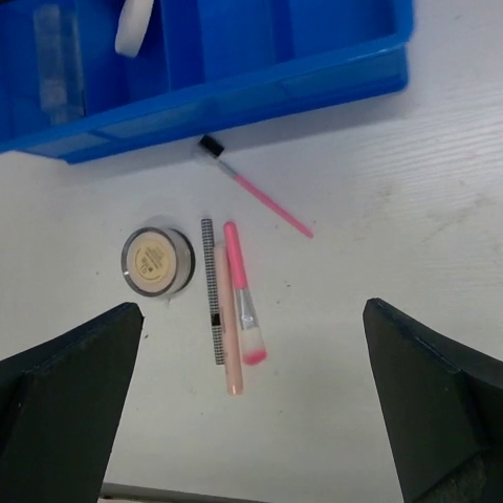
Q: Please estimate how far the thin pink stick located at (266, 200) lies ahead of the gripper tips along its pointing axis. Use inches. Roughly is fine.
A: Roughly 7 in ahead of the tips.
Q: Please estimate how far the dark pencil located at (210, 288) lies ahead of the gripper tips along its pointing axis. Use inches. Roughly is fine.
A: Roughly 5 in ahead of the tips.
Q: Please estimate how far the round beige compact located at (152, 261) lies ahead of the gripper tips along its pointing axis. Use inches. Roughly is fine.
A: Roughly 6 in ahead of the tips.
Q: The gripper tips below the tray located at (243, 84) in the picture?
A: Yes.
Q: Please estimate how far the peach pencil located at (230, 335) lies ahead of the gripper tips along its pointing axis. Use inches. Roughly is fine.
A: Roughly 4 in ahead of the tips.
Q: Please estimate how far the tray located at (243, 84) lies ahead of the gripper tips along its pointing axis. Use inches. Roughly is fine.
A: Roughly 7 in ahead of the tips.
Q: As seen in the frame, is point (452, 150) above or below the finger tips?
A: In the frame, point (452, 150) is above the finger tips.
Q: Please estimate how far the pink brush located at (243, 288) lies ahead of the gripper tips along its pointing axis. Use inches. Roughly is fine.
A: Roughly 5 in ahead of the tips.
